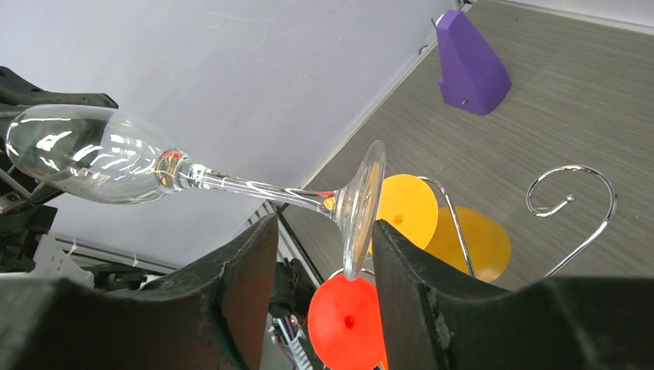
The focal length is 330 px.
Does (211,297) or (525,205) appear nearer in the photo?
(211,297)

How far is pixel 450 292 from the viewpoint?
2.67 inches

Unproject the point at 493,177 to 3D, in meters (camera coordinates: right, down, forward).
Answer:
(0.291, -0.015, 0.588)

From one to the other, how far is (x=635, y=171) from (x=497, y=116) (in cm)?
22.5

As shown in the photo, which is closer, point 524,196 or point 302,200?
point 302,200

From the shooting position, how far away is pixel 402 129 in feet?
2.452

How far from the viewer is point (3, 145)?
0.222 m

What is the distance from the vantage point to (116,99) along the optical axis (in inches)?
23.85

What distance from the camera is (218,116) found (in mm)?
716

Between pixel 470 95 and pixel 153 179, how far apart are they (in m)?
0.592

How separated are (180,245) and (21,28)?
541 millimetres

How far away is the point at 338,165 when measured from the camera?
2.684 feet

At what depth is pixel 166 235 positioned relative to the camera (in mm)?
822

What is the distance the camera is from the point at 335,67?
78.7cm

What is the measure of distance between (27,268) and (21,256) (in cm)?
1.8

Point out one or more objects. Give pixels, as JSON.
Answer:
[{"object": "glass", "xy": [85, 158]}]

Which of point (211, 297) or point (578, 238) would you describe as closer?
point (211, 297)

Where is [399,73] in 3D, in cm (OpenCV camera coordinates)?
(18.8, -30.1, 89.0)
